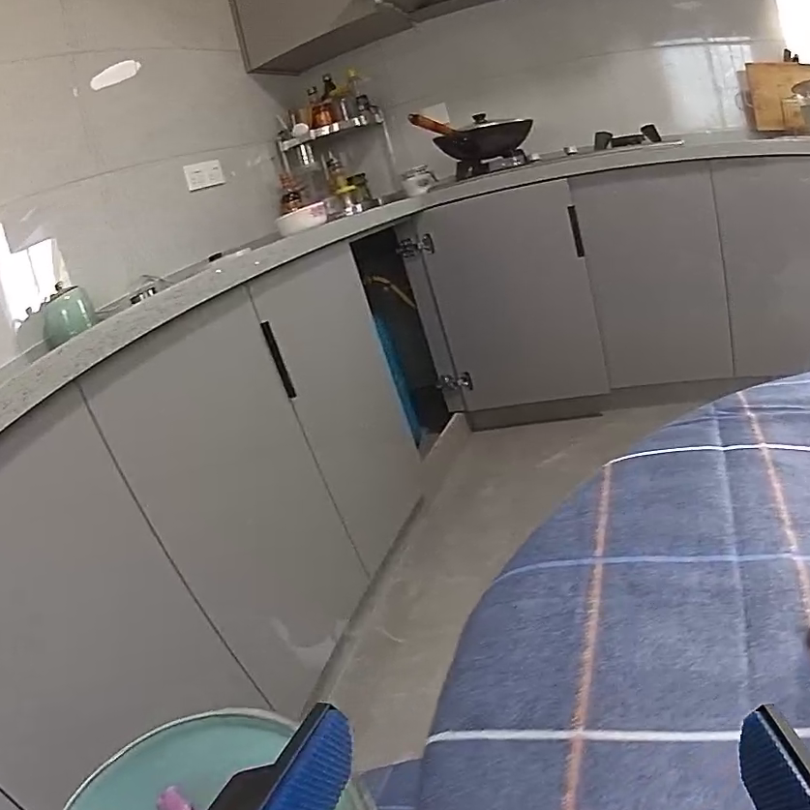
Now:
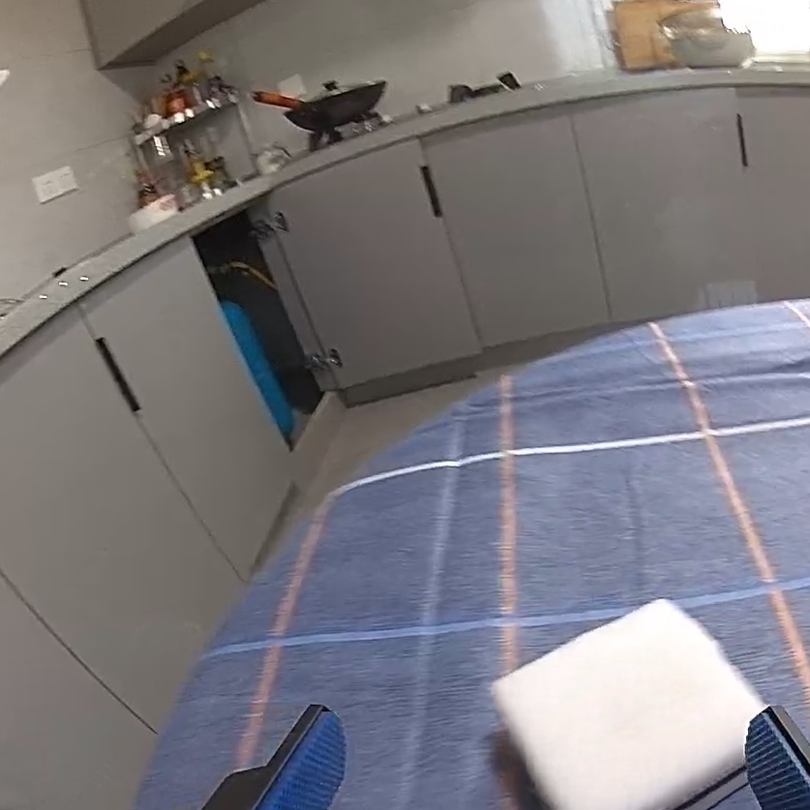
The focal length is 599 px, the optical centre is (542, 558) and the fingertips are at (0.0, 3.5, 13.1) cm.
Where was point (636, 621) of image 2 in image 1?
out of view
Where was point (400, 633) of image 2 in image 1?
[713, 558]
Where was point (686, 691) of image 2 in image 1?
out of view
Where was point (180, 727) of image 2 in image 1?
[505, 622]
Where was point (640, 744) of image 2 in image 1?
out of view
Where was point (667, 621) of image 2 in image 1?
out of view
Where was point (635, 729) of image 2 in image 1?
out of view
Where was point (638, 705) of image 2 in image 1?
out of view
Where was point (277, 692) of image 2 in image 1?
[608, 595]
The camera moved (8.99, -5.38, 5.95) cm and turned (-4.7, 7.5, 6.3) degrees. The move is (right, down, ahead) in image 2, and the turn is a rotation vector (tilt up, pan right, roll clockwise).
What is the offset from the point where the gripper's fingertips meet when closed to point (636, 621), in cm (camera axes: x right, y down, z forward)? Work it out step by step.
In image 1: out of view, so can't triangulate
Depth ≈ 16.2 cm
Right of the camera = (x - centre x) · depth / focal length = (636 - 542) · 16.2 / 599 = 2.5 cm
Down from the camera = (y - centre y) · depth / focal length = (621 - 558) · 16.2 / 599 = 1.7 cm
Offset = (right, down, depth) - fingertips = (2.5, 1.7, 16.2) - (0.0, 3.5, 13.1) = (2.5, -1.8, 3.1) cm
Between the fingers? no
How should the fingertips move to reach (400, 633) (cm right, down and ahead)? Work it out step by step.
In image 1: (713, 558)
Lens distortion: small
With the camera's turn undone = (713, 558) rotated by (4.7, -7.5, -6.3) degrees = (628, 495)
Parallax in x = 628 - 400 = 228 px
Pixels from centre = 628 - 542 = 86 px
Depth = (focal length · move right - pixels from centre · move ahead) / parallax = (599 · 8.99 - 86 · 5.95) / 228 = (5385.01 - 511.7) / 228 = 4873.31 / 228 = 21.4 cm
Right of the camera ≈ -5.2 cm
Down from the camera ≈ 2.8 cm
Offset = (right, down, depth) - fingertips = (-5.2, 2.8, 21.4) - (0.0, 3.5, 13.1) = (-5.2, -0.7, 8.3) cm
Between the fingers? no
